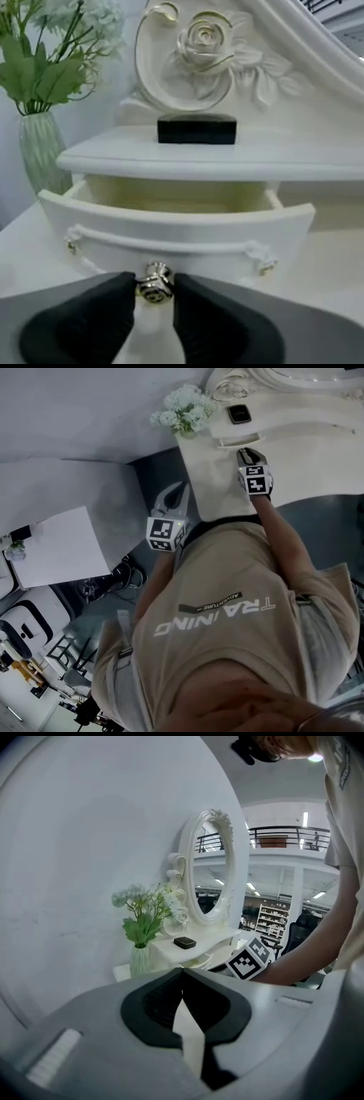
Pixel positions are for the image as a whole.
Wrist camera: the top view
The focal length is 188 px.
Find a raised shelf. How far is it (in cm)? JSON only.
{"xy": [279, 160], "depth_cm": 11.6}
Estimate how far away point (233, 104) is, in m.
0.214
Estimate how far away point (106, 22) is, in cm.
13.8
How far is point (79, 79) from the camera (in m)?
0.197
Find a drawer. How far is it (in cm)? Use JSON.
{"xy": [181, 230], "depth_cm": 10.1}
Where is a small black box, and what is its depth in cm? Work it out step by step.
Pixel: (197, 128)
Edges: (157, 128), (236, 130)
Size in the image = √((236 − 157)² + (130 − 128)²) = 79 px
True size ≈ 6.4 cm
Distance = focal length × true size ÷ size in the image = 188 × 6.4 ÷ 79 = 15.2 cm
